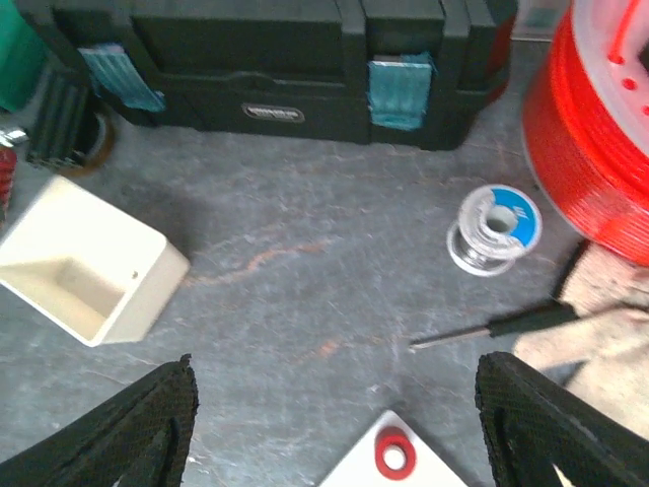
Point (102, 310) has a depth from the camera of 15.9 inches.
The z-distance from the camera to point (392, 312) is 14.5 inches.
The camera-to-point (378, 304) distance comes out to 14.6 inches.
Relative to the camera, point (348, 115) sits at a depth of 14.3 inches.
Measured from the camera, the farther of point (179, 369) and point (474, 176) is point (474, 176).
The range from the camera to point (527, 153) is 15.5 inches.
